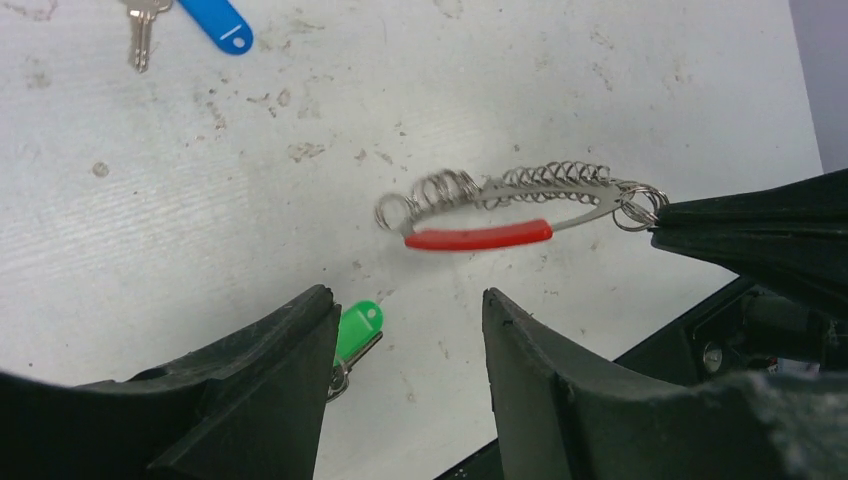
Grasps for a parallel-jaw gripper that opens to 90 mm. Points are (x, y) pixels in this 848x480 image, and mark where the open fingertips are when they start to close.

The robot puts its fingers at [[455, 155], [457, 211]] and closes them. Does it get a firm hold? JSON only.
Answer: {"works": false, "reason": "misses"}

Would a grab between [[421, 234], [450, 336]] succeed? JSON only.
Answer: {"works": false, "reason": "misses"}

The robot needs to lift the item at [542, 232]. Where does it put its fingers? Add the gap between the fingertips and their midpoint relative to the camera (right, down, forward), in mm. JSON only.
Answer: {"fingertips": [[491, 207], [499, 266]], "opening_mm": 33, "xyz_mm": [41, -5, 244]}

